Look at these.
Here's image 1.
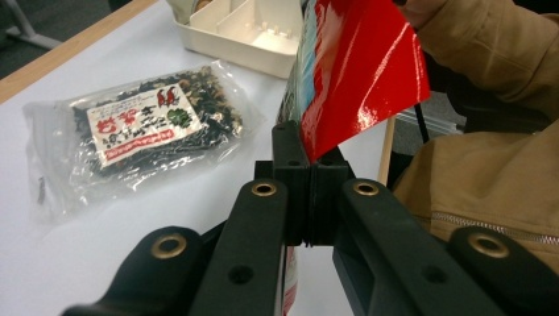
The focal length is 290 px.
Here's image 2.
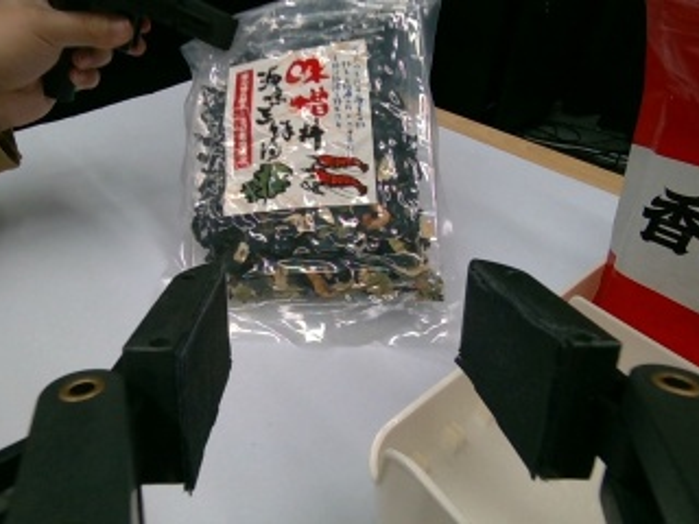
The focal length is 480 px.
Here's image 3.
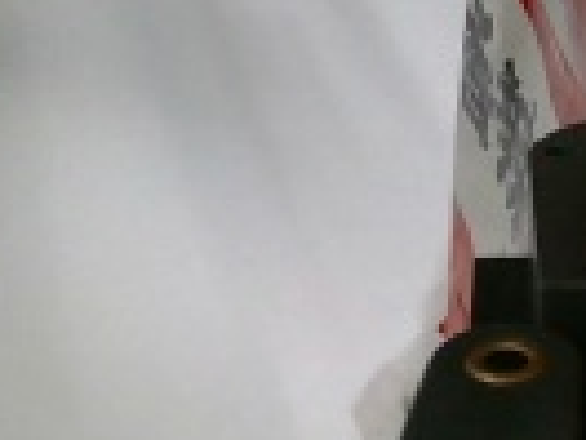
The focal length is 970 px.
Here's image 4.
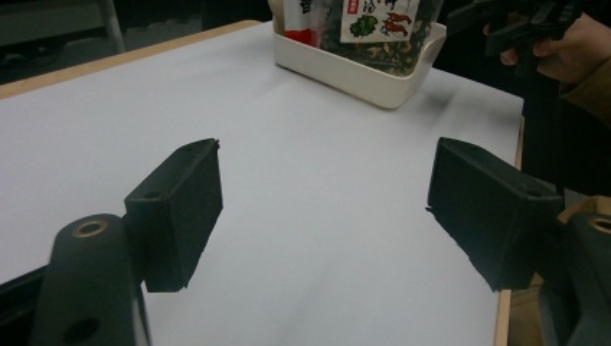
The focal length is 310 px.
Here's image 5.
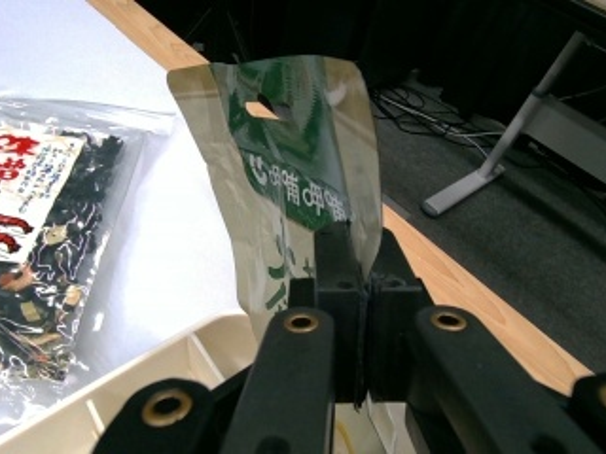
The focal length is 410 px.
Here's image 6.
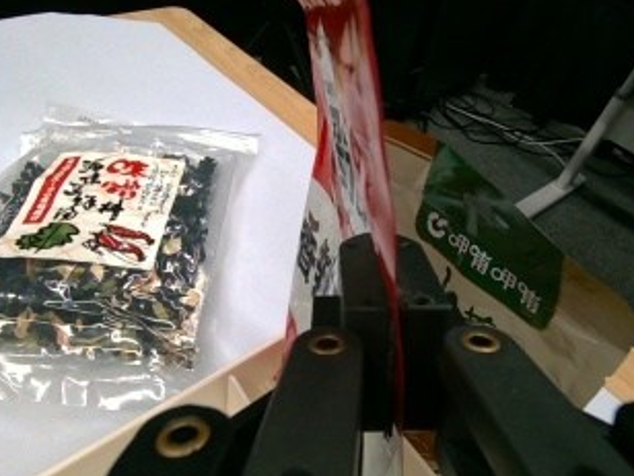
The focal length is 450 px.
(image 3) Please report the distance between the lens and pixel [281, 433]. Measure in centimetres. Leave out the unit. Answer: 34.6
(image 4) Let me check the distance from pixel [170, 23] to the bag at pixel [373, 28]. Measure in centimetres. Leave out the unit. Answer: 246.2
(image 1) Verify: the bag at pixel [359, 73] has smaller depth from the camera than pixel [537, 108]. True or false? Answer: true
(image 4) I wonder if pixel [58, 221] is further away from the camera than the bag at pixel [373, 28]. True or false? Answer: false
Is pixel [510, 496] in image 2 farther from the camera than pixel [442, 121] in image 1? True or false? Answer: false
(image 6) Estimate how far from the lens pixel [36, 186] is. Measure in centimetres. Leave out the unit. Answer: 33.5
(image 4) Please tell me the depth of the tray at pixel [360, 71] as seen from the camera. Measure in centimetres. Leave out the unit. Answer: 41.1
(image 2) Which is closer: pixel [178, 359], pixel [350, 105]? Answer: pixel [178, 359]
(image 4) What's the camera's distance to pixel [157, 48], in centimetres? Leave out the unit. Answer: 52.4
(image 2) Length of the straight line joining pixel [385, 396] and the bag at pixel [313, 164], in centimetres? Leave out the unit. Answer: 14.8
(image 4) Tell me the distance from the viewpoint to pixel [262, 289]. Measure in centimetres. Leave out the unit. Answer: 21.4
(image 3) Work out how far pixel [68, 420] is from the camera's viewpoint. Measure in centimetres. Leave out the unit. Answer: 35.9
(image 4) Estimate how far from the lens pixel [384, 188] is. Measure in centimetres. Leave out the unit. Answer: 30.9
